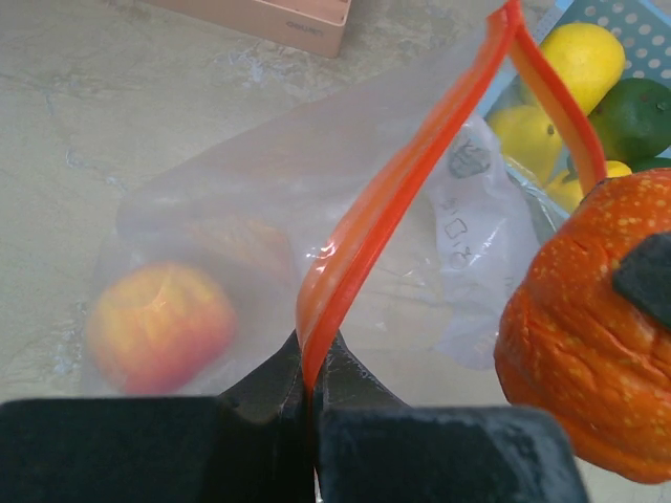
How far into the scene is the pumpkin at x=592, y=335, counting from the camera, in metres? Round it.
0.08m

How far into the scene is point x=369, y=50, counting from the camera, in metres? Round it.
0.38m

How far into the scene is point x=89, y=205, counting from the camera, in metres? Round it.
0.31m

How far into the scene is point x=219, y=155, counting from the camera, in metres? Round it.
0.34m

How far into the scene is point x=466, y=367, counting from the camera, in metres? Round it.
0.34m

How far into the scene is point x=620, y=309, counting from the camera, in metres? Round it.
0.08m

